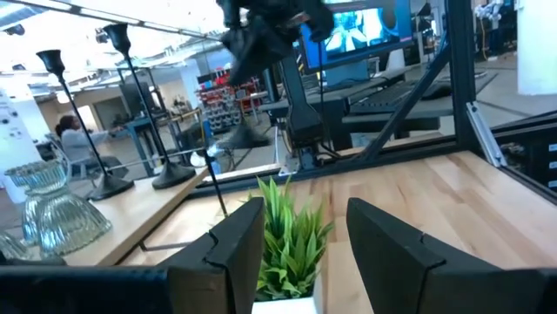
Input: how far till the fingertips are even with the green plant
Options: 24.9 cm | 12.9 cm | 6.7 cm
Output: 12.9 cm
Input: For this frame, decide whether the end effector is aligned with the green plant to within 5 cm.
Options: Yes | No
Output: No
